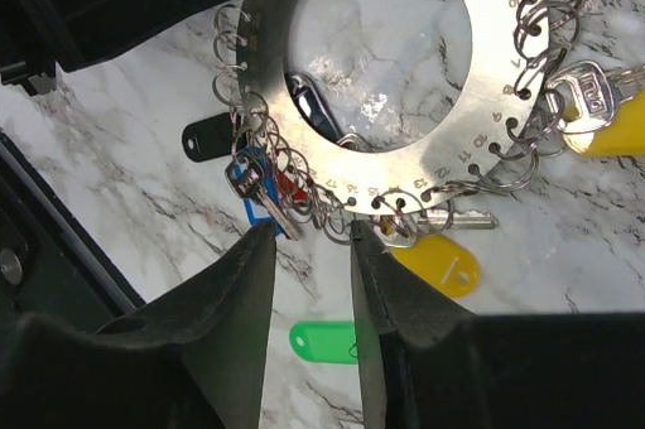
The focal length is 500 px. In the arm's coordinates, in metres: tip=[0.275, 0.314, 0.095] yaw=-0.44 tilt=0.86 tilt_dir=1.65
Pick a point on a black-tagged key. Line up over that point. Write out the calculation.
Black-tagged key: at (208, 138)
Going straight down, the gripper lands at: (400, 189)
Offset right in the image ≈ -0.113 m
Offset up in the image ≈ 0.017 m
Image right, in the arm's axes = (cos(yaw), sin(yaw)) = (cos(-0.44), sin(-0.44)) = (0.905, -0.426)
Image up, in the arm's axes = (-sin(yaw), cos(yaw)) = (0.426, 0.905)
Move = offset right × image right + offset up × image up = -0.113 × (0.905, -0.426) + 0.017 × (0.426, 0.905) = (-0.095, 0.064) m
New position = tip + move = (0.275, 0.314) + (-0.095, 0.064) = (0.180, 0.378) m
Distance to move = √((-0.095)² + 0.064²) = 0.115 m
Lined up to begin with (within 0.02 m)? 0.115 ≥ 0.02, so no
